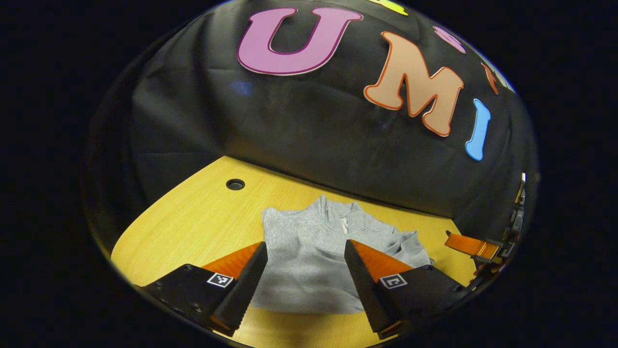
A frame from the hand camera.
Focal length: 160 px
<question>Give me the depth of the surface at (x=305, y=221).</question>
<answer>The surface at (x=305, y=221) sits 32.4 cm from the camera.</answer>
<question>What depth does the camera see the surface at (x=316, y=123) at?</question>
<answer>The estimated depth of the surface at (x=316, y=123) from the camera is 35.8 cm.</answer>
<question>The black wall located at (x=309, y=131) closer than the surface at (x=290, y=166)? Answer yes or no.</question>
<answer>yes</answer>
<question>What's the distance from my viewpoint to the table located at (x=203, y=227)?</question>
<answer>The camera's distance to the table located at (x=203, y=227) comes out to 22.6 cm.</answer>
<question>Determine the additional camera distance of the surface at (x=354, y=131) over the surface at (x=314, y=252).</question>
<answer>Depth-wise, the surface at (x=354, y=131) exceeds the surface at (x=314, y=252) by 9.6 cm.</answer>
<question>What is the range offset of the grey garment located at (x=309, y=255) behind the surface at (x=356, y=252)?</question>
<answer>From the camera, the grey garment located at (x=309, y=255) is more distant than the surface at (x=356, y=252) by 13.2 cm.</answer>
<question>Distance from the grey garment located at (x=309, y=255) to the black wall located at (x=309, y=131)?</question>
<answer>The black wall located at (x=309, y=131) and the grey garment located at (x=309, y=255) are 31.7 cm apart.</answer>
<question>Now find how far the table located at (x=203, y=227) is from the surface at (x=316, y=123).</question>
<answer>Measured in 3D, the distance from the surface at (x=316, y=123) to the table located at (x=203, y=227) is 35.9 cm.</answer>
